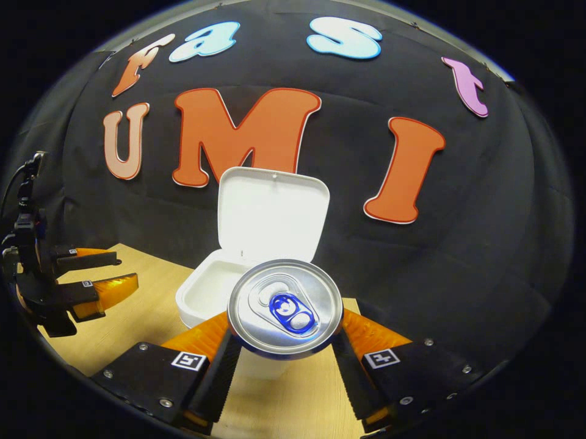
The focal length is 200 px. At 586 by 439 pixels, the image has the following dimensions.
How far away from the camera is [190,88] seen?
323mm

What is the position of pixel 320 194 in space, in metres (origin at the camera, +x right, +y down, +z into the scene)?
(0.044, -0.044, 0.307)

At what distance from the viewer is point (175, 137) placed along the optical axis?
0.391 m

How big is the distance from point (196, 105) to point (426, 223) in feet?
2.194

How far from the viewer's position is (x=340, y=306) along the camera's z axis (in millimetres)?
99

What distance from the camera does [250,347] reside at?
8.6 centimetres

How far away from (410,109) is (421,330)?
0.739 meters

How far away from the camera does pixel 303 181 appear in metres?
0.302

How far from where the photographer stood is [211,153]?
0.408 meters

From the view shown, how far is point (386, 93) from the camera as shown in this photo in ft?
0.997

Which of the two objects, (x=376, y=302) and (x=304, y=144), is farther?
(x=376, y=302)

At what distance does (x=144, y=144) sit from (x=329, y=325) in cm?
62.4

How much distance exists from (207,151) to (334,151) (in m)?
0.289

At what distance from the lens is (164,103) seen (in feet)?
1.116

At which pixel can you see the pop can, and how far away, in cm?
(285, 308), 9.8 cm

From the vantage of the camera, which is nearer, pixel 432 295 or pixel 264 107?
pixel 264 107

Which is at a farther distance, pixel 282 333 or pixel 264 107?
pixel 264 107

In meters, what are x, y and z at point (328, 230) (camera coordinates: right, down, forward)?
(0.090, 0.032, 0.486)
